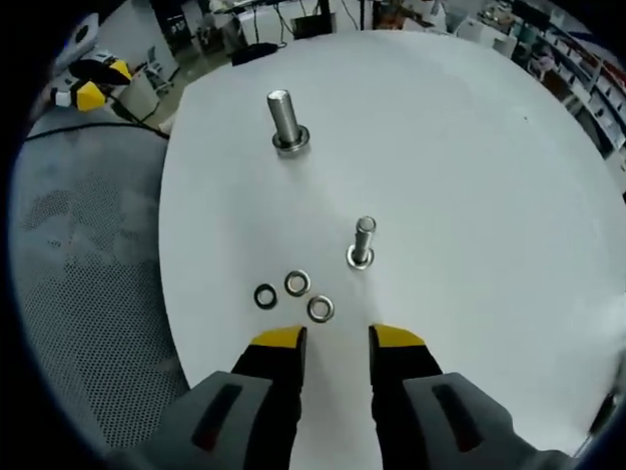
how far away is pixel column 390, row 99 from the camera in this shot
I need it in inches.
8.7
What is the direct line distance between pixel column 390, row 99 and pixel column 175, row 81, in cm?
373.2
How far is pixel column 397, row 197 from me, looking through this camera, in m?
0.167
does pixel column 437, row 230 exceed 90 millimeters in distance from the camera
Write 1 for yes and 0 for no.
1
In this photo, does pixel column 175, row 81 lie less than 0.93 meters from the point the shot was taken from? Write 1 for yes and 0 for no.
0
